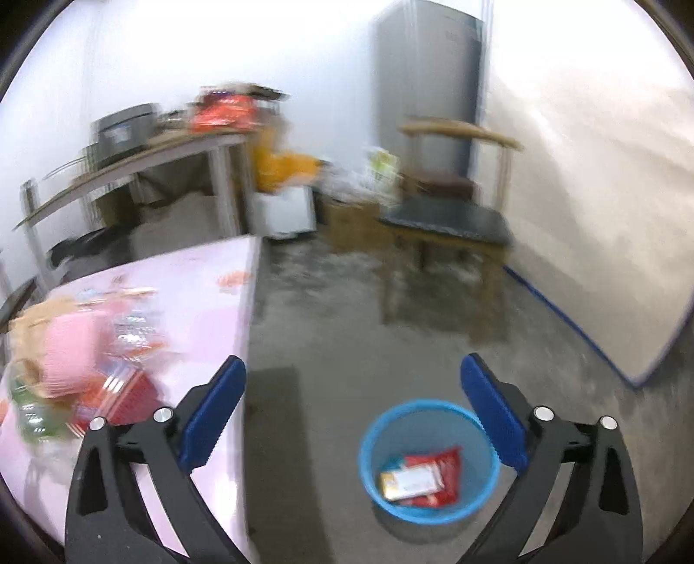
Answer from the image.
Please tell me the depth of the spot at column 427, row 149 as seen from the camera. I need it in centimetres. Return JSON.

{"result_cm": 136.5}

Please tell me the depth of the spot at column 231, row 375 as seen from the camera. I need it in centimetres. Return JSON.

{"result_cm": 8.7}

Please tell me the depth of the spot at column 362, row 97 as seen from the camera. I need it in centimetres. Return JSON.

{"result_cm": 164.3}

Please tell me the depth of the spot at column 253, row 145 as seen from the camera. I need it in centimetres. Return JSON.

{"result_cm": 140.3}

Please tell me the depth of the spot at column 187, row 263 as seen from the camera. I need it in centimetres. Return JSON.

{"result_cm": 41.1}

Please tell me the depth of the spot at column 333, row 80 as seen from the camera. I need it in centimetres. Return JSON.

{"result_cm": 152.3}

